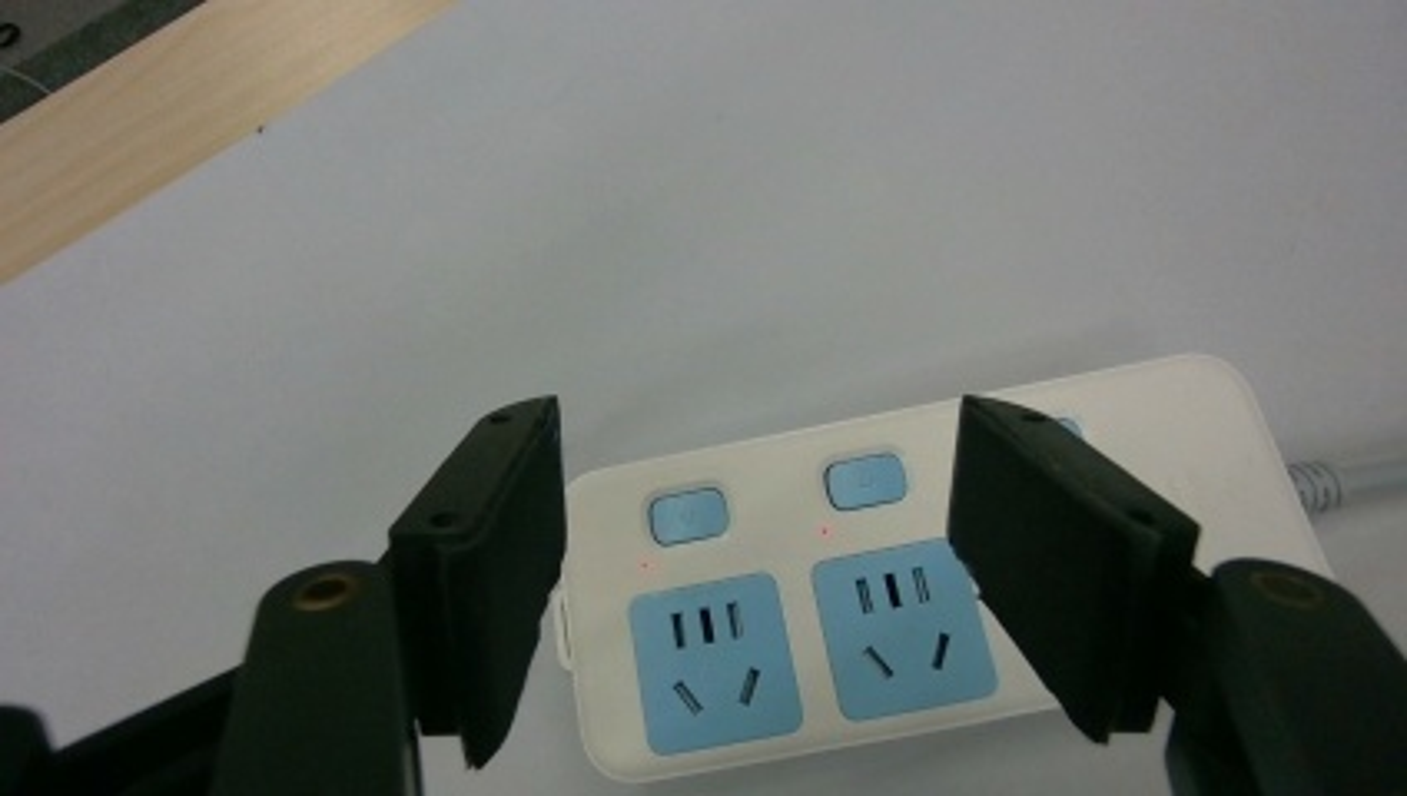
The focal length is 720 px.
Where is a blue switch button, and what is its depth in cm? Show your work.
Pixel: (867, 482)
Opposite edges: (827, 489), (905, 474)
Apparent size = √((905 − 827)² + (489 − 474)²) = 79 px
True size ≈ 1.8 cm
Distance = focal length × true size / apparent size = 720 × 1.8 / 79 = 16.4 cm
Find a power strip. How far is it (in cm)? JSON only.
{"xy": [778, 631], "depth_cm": 15.9}
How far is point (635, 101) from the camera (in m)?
0.24
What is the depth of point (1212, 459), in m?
0.16
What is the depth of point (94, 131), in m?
0.27
